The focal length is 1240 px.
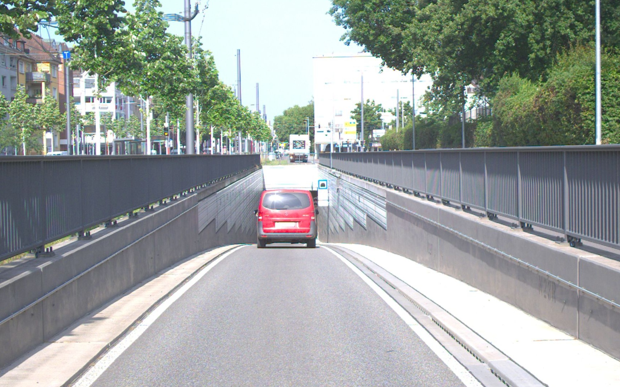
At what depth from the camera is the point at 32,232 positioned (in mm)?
11631

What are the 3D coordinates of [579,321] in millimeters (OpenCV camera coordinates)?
(2526, 1191, 11644)

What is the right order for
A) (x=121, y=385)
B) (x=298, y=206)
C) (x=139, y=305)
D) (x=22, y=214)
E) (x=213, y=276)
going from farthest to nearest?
(x=298, y=206) → (x=213, y=276) → (x=139, y=305) → (x=22, y=214) → (x=121, y=385)

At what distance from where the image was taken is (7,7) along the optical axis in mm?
16008

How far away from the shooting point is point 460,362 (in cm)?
1031

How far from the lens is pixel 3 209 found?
34.3 feet

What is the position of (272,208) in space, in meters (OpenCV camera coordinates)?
(-1.16, 0.46, 38.45)

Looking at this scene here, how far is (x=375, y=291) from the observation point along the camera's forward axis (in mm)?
17419

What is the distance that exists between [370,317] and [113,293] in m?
3.29

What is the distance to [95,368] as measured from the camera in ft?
32.3

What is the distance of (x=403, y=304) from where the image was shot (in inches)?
606

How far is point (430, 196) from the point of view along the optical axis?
2608 centimetres

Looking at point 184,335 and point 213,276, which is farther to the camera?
point 213,276

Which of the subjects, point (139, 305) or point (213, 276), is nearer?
point (139, 305)

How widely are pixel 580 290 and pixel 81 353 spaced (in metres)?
4.59

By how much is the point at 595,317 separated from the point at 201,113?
41940 millimetres

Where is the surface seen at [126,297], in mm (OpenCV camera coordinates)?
(-2330, 1318, 15794)

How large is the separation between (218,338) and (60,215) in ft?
7.62

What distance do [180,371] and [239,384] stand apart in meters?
0.73

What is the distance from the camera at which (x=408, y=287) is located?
1774 cm

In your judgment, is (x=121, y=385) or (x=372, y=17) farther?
(x=372, y=17)

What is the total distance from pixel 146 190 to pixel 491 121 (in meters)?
44.7

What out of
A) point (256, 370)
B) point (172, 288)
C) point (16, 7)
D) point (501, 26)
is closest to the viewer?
point (256, 370)
